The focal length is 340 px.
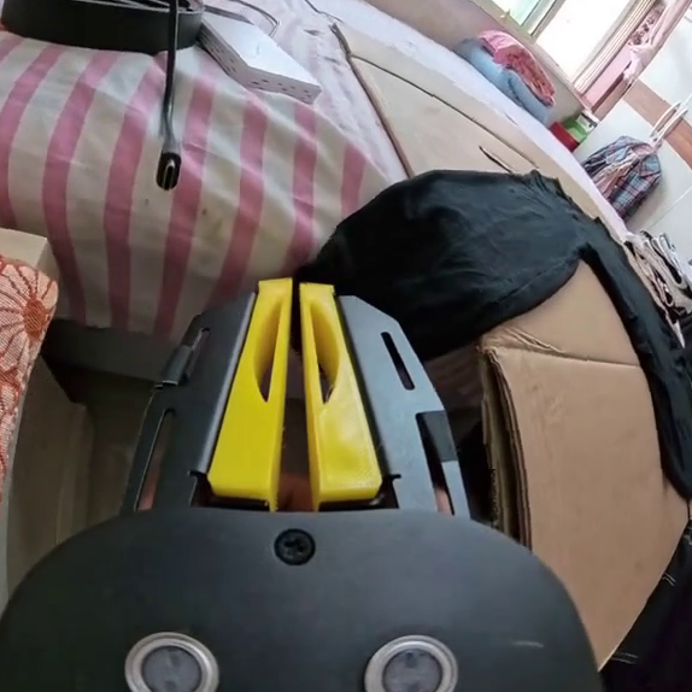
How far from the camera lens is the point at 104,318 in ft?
0.834

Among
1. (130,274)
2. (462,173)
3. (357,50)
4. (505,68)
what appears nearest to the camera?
(130,274)

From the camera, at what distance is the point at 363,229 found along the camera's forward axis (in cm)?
25.1

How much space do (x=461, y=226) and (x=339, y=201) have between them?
10.9 cm

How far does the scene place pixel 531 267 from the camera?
0.319 m

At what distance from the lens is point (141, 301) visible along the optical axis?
245 mm

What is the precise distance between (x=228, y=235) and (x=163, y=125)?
0.092 metres

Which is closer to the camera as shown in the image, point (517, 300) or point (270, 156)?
point (270, 156)

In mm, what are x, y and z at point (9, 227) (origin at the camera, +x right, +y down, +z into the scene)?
(-224, -70, 143)

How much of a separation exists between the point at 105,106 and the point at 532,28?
3.791 m

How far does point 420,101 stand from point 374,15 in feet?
4.586

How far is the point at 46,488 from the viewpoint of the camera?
0.892 feet

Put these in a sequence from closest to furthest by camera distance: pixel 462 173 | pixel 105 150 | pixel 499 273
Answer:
pixel 105 150 < pixel 499 273 < pixel 462 173

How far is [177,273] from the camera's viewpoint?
22.7 cm

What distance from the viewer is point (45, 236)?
160 mm

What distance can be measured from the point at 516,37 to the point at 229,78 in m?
3.228

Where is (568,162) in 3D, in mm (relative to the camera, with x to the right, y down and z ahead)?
(1414, -1019, 1660)

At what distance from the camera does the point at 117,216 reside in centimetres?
17.6

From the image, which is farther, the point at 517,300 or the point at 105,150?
the point at 517,300

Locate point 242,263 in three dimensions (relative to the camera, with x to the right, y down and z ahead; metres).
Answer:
(-0.075, -0.060, 0.235)

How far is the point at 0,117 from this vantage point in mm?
107

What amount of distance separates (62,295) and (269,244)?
183 millimetres

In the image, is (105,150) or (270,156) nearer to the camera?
(105,150)
